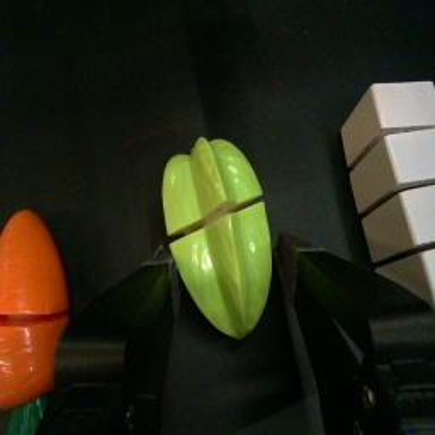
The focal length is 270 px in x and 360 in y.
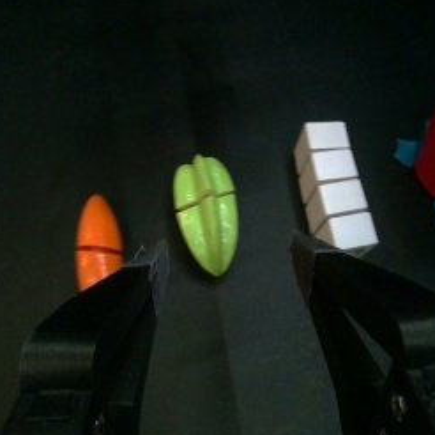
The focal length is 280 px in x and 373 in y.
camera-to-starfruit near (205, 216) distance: 8.5 inches.
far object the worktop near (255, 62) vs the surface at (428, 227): The worktop near (255, 62).
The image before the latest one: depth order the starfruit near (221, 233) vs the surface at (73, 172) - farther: The surface at (73, 172).
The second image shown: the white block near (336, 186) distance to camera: 9.0 inches.
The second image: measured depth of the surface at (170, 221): 9.8 inches.
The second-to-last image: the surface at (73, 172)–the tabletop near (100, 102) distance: 1.6 inches.
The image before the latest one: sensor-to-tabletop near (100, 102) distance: 6.8 inches.
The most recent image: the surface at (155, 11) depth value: 13.2 inches.
